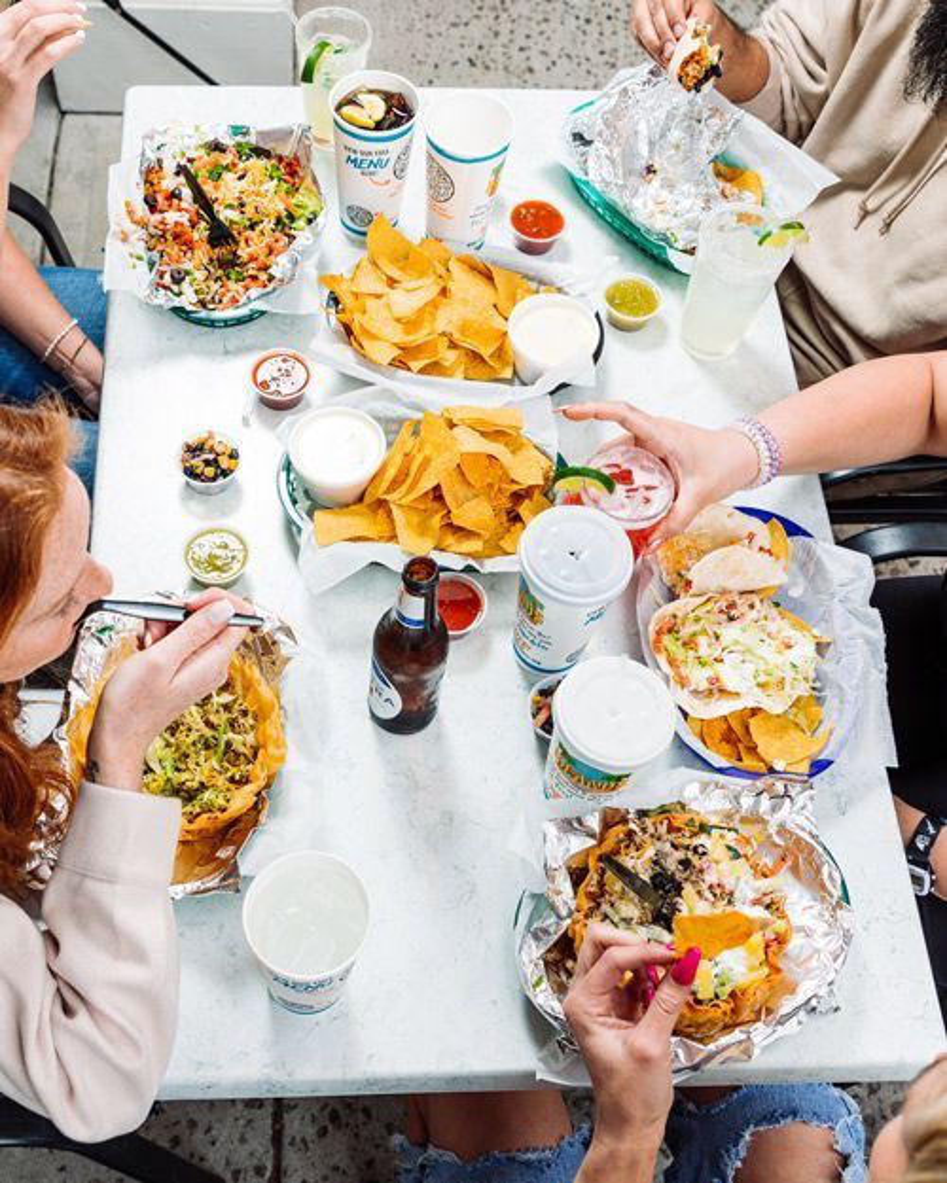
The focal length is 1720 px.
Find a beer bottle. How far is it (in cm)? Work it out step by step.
Pixel: (410, 653)
Edges: (396, 733), (423, 559)
Span in pixels = sqrt((423 - 396)^2 + (733 - 559)^2) = 176 px
True span: about 15.1 cm
Distance = focal length * true span / span in pixels = 1720 * 15.1 / 176 = 147.6 cm
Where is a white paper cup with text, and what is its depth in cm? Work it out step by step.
Pixel: (567, 583)
Edges: (536, 672), (591, 510)
Span in pixels = sqrt((591 - 536)^2 + (672 - 510)^2) = 171 px
True span: about 14.8 cm
Distance = focal length * true span / span in pixels = 1720 * 14.8 / 171 = 148.9 cm
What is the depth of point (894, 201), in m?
1.898
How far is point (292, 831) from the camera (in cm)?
148.2
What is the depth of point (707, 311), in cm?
177.1
